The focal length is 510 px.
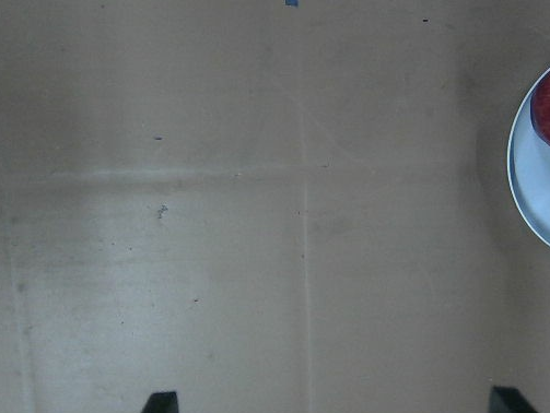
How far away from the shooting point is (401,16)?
0.41 m

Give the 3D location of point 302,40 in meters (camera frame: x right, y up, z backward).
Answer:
(0.022, 0.135, -0.418)

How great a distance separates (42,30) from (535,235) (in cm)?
44.6

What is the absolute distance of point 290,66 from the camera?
16.55 inches

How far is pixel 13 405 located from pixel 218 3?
1.286ft

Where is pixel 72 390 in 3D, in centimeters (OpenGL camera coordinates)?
(-18.0, -16.4, -45.4)

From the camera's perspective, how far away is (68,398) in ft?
1.49

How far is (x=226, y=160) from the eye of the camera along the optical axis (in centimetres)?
43.0

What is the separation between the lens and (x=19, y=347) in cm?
45.0

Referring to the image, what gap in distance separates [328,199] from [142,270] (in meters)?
0.17

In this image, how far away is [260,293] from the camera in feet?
1.45

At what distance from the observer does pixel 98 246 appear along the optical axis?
1.441 feet

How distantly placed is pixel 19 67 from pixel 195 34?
146 mm

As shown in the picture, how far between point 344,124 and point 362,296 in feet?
0.49

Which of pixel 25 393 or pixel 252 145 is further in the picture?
pixel 25 393

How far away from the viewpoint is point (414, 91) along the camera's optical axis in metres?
0.42

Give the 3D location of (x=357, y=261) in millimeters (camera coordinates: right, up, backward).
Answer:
(71, -48, -438)

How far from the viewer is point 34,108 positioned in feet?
1.40

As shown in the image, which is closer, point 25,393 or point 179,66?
point 179,66

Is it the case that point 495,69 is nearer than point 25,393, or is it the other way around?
point 495,69

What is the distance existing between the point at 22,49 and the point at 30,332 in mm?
239
